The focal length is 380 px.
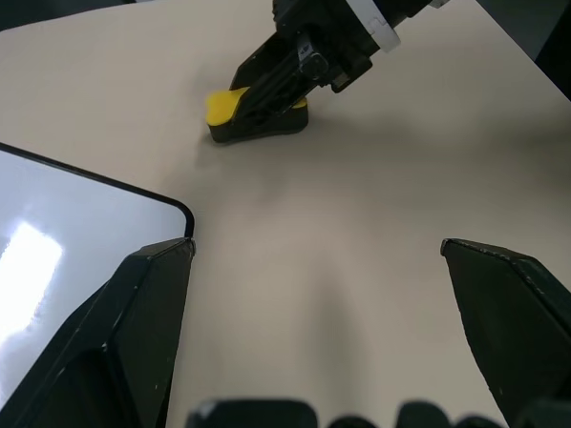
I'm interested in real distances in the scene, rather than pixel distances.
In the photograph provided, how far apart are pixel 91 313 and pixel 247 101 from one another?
200mm

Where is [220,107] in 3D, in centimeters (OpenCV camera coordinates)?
(-4.6, -7.6, 26.7)

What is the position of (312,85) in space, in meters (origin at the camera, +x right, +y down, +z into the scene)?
(0.017, -0.078, 0.229)

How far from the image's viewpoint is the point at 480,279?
0.272 ft

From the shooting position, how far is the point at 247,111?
243 millimetres

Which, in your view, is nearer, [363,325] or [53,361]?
[53,361]

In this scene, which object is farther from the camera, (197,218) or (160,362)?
(197,218)

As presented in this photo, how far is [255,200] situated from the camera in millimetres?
232

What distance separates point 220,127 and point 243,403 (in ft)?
0.75

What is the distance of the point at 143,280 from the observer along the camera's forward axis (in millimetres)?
69

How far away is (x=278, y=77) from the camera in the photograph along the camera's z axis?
22.6 cm

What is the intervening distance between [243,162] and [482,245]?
188 millimetres

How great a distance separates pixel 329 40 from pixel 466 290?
15.8cm

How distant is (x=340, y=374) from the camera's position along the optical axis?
0.526ft

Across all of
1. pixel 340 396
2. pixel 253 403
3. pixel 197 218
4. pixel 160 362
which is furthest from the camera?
pixel 197 218

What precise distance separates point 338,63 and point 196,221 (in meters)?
0.12

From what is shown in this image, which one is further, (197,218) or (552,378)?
(197,218)

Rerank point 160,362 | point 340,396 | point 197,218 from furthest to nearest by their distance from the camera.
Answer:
1. point 197,218
2. point 340,396
3. point 160,362

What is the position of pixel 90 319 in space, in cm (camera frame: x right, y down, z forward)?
(-3.2, 1.7, 6.2)

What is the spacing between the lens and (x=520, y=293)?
0.07 m

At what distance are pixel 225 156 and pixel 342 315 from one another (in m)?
0.14

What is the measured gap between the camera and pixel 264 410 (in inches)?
2.11

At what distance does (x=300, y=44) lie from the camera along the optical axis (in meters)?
0.20
